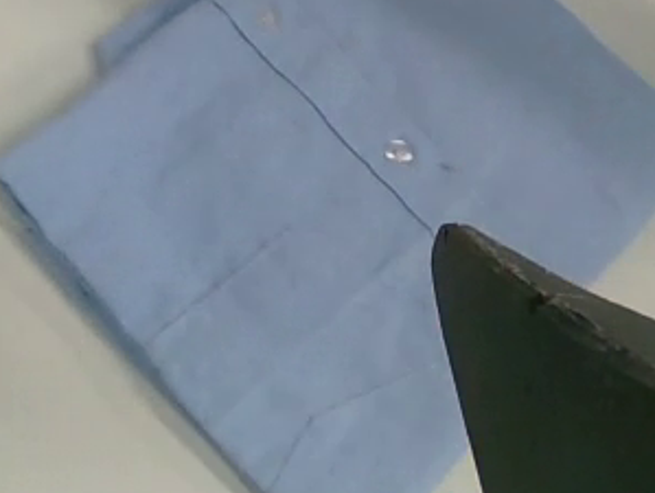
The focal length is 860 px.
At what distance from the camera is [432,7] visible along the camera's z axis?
0.417 metres

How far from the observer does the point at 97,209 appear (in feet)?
1.159

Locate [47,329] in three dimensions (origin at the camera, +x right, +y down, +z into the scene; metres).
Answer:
(-0.115, 0.034, 0.350)

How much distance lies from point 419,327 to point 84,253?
143 mm

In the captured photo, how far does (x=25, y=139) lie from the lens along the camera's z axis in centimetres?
35.4

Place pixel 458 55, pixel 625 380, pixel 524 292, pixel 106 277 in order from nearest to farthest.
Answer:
pixel 625 380 < pixel 524 292 < pixel 106 277 < pixel 458 55

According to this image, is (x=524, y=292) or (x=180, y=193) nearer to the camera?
(x=524, y=292)

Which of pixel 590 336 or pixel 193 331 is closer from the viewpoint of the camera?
pixel 590 336

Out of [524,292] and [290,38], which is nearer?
[524,292]

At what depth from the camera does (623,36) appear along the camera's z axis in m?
0.463

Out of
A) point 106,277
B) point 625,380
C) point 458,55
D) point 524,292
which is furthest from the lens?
point 458,55

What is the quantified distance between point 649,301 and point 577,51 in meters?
0.124

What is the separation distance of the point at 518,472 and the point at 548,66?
34.1cm

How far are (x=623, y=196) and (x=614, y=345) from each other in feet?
1.156

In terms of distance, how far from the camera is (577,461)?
4.16 inches

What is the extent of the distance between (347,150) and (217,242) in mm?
71

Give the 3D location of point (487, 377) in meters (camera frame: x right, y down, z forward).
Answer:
(0.022, 0.018, 0.134)

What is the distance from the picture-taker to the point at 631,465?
0.093 meters

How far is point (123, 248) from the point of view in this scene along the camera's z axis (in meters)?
0.351

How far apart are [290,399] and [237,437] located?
1.00 inches

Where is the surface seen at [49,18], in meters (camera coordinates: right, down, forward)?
(-0.126, -0.103, 0.371)

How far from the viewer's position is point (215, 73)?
1.228ft

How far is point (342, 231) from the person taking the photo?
37.4 cm
